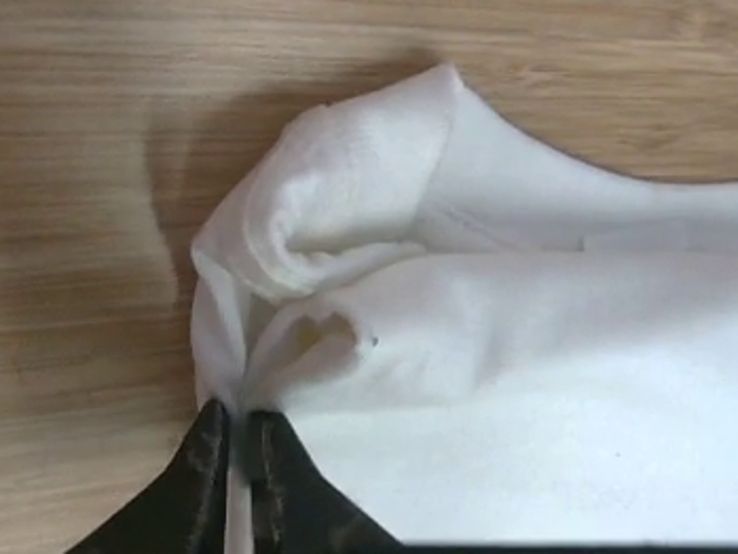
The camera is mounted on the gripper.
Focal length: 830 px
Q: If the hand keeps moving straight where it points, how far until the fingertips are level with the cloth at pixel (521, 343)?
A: 13 millimetres
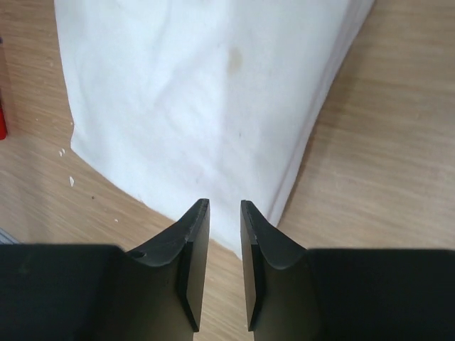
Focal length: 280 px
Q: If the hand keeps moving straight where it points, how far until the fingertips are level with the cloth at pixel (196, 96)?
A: 93 millimetres
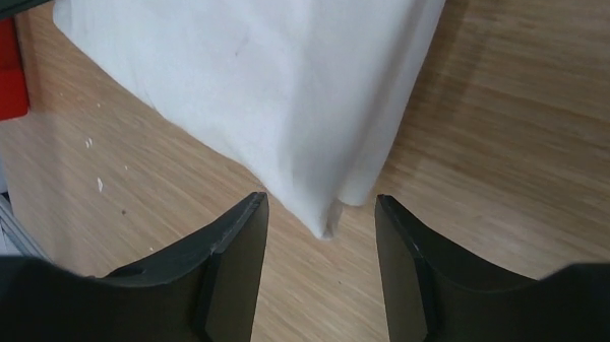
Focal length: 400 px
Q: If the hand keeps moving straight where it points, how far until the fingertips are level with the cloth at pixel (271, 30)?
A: 65 millimetres
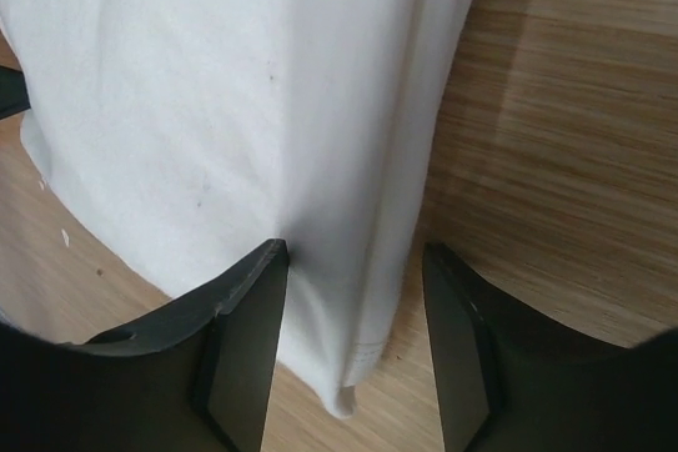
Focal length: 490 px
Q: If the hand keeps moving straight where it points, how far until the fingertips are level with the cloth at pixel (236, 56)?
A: 50 millimetres
